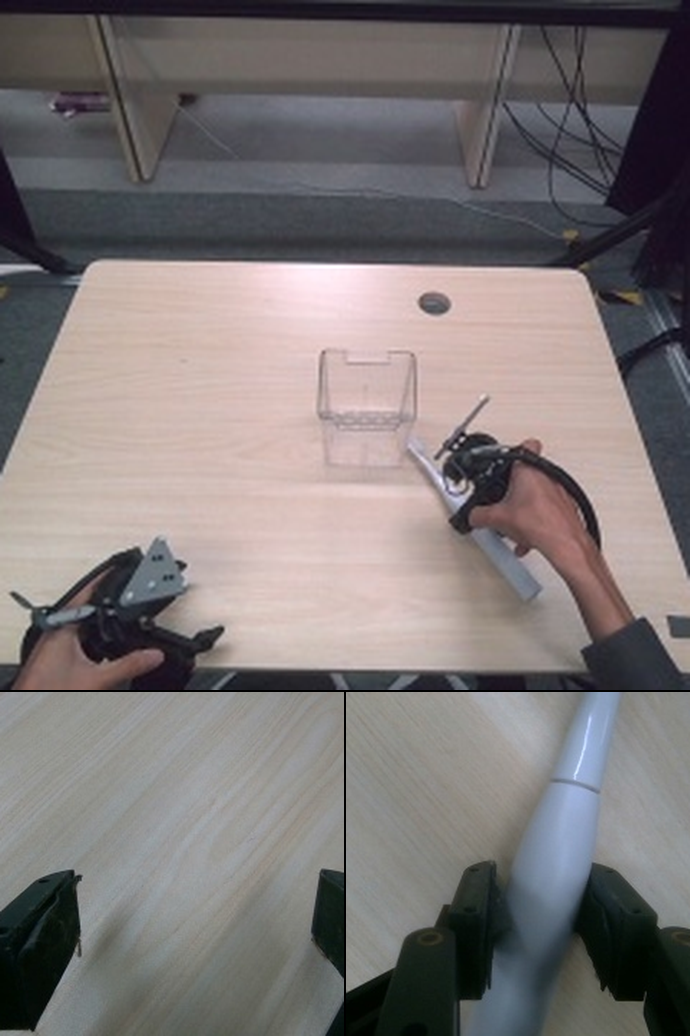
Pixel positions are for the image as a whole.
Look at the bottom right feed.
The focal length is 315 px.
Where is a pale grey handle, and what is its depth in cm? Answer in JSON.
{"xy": [556, 859], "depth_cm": 8.4}
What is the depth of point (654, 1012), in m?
0.067
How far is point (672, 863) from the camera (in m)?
0.115
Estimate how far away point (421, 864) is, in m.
0.116
